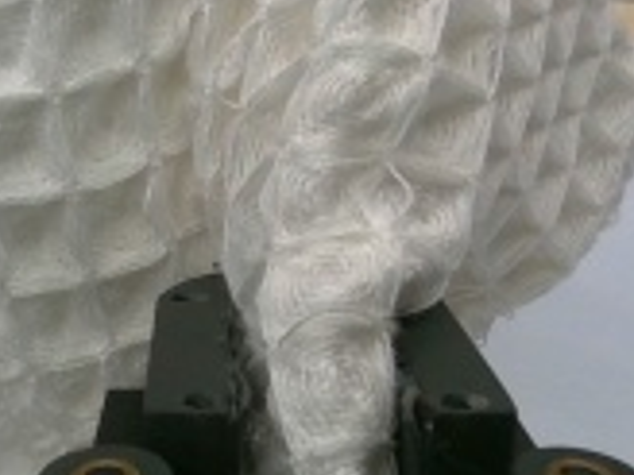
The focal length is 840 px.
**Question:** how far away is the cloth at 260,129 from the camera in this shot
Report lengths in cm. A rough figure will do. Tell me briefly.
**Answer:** Estimated at 9 cm.

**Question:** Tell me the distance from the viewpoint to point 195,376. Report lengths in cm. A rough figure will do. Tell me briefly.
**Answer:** About 8 cm.

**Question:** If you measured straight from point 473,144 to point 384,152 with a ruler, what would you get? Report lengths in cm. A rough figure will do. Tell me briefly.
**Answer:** About 1 cm apart.

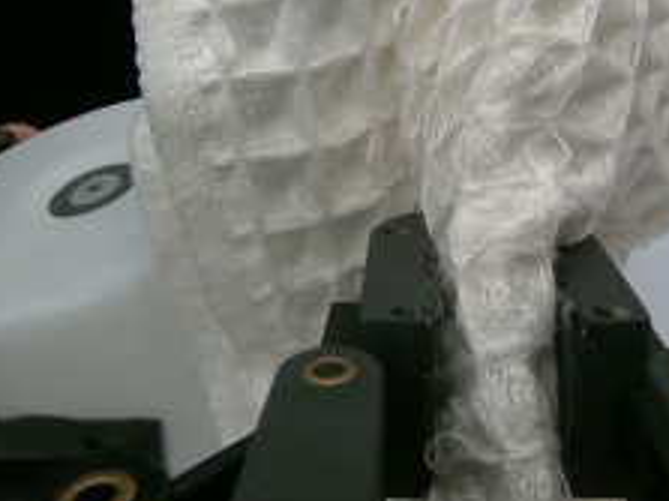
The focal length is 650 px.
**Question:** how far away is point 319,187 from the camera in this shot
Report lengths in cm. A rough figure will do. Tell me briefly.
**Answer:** Estimated at 10 cm.

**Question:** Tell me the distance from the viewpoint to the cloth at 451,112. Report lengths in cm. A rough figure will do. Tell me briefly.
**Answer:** About 9 cm.

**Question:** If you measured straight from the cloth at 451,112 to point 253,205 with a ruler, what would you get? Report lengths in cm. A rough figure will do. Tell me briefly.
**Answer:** About 3 cm apart.

